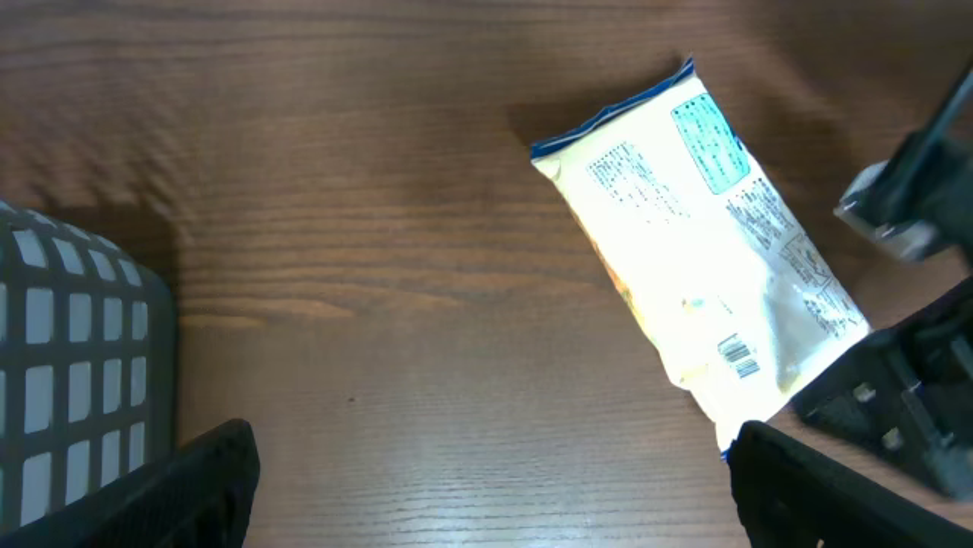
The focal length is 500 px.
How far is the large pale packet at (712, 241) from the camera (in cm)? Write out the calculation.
Real span ≈ 11.6 cm
Edges: (627, 299), (778, 197)
Span in the image = sqrt((778 - 627)^2 + (299 - 197)^2) = 182 px
Distance from the camera = focal length * real span / span in the image = 500 * 11.6 / 182 = 31.9 cm
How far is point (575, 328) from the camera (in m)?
0.323
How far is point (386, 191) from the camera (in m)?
0.335
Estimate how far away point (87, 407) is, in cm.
22.9
